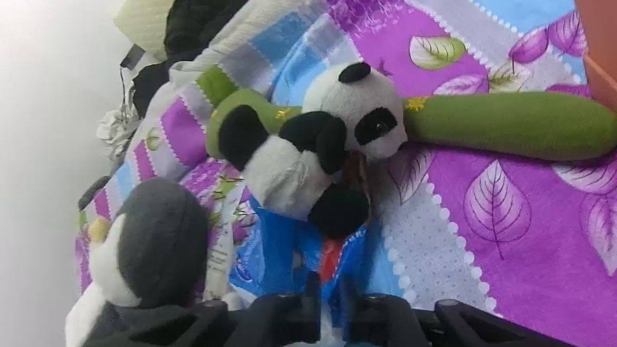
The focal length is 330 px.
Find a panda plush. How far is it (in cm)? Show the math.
Location: (321, 148)
Edge pixels: (248, 189), (403, 125)
Apparent size = √((403 − 248)² + (189 − 125)²) = 168 px
Real size ≈ 9.5 cm
Distance from the camera = focal length × real size ÷ apparent size = 330 × 9.5 ÷ 168 = 18.7 cm
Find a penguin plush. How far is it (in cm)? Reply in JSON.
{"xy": [150, 247], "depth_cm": 27.2}
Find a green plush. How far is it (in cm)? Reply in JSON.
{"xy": [514, 126], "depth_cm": 14.7}
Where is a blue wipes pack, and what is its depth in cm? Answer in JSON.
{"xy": [276, 256], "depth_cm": 18.5}
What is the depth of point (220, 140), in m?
0.188
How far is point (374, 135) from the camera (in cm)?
18.0
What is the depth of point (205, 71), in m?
0.437
